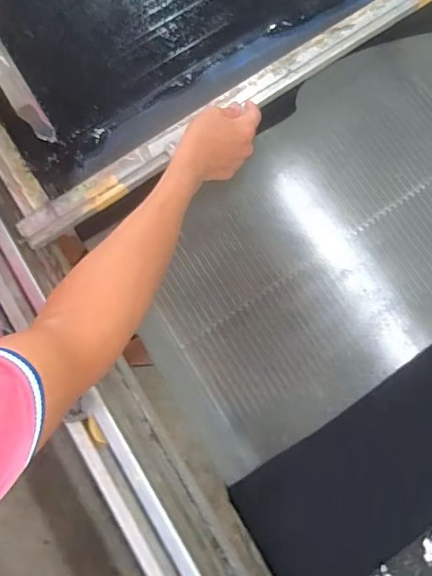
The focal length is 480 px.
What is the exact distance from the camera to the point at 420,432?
64.1 centimetres

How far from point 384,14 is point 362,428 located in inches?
22.96

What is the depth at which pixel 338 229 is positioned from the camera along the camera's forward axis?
2.108ft

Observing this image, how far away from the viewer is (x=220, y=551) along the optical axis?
629 mm

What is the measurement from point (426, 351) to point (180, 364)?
334 millimetres

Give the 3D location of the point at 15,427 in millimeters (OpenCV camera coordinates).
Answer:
(-113, 76, 298)

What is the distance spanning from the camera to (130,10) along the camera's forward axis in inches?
26.35

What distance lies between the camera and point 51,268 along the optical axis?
2.158 ft

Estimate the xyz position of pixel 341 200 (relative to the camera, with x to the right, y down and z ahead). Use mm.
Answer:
(177, -124, 642)

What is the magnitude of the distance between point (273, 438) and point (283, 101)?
454mm

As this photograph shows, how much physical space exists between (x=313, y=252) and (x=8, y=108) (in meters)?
0.465

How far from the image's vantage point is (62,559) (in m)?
1.366

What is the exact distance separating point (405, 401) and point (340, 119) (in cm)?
40.0

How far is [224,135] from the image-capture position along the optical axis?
54.0cm

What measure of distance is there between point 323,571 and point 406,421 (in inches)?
8.11

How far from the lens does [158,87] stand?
2.195 feet

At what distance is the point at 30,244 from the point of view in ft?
2.109

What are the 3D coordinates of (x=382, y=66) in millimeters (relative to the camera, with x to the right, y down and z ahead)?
(244, -324, 639)
